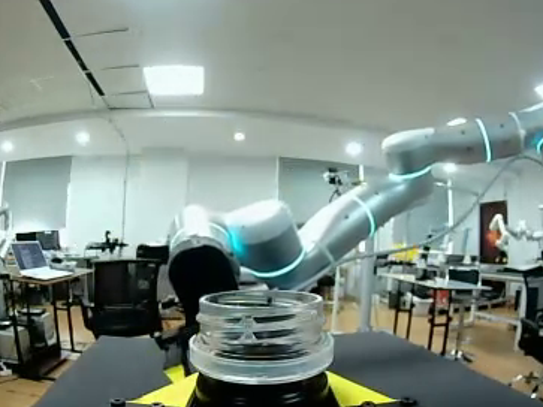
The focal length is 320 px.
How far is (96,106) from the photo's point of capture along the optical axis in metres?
3.22

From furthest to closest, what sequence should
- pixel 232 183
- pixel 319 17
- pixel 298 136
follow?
pixel 232 183 → pixel 298 136 → pixel 319 17

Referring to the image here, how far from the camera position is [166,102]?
3.24m

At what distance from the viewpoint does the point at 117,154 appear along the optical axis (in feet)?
14.20

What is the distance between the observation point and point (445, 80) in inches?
95.37

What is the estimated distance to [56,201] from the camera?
13.431 ft

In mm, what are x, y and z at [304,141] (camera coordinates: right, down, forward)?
(422, -802, 4014)

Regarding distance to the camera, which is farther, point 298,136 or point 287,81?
point 298,136

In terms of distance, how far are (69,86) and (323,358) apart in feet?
11.51

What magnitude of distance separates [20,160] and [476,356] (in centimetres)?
694.1

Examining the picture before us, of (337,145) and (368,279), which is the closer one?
(368,279)

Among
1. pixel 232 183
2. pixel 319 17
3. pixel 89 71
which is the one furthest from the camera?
pixel 232 183

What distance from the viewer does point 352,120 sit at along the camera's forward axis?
3.61m

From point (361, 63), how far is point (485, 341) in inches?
131.28

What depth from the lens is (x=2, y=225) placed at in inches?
108.45

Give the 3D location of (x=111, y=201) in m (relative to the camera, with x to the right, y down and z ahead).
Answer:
(-2.318, -0.094, 4.220)

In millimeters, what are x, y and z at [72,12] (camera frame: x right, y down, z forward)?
(-1312, -1392, 1576)

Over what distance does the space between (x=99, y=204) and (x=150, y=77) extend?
95.91 inches

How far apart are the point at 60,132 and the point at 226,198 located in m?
2.53

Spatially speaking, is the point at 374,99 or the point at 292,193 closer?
the point at 374,99

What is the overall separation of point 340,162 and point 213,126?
78.38 inches

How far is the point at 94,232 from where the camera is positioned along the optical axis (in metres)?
4.12

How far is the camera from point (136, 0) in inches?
63.95
